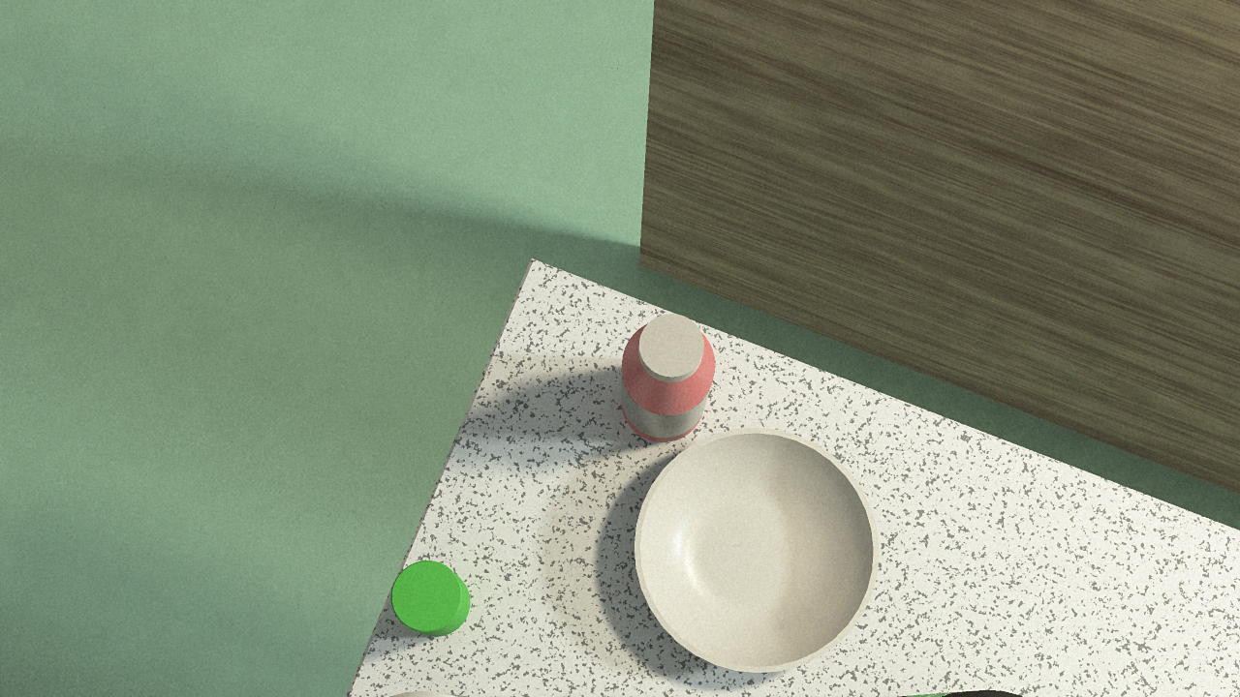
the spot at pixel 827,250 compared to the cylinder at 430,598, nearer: the cylinder at 430,598
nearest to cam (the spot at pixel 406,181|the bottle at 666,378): the bottle at 666,378
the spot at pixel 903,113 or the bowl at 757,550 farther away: the spot at pixel 903,113
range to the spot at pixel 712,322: 167.1 centimetres
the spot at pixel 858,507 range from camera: 84.4 centimetres
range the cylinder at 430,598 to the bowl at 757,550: 17.6 centimetres
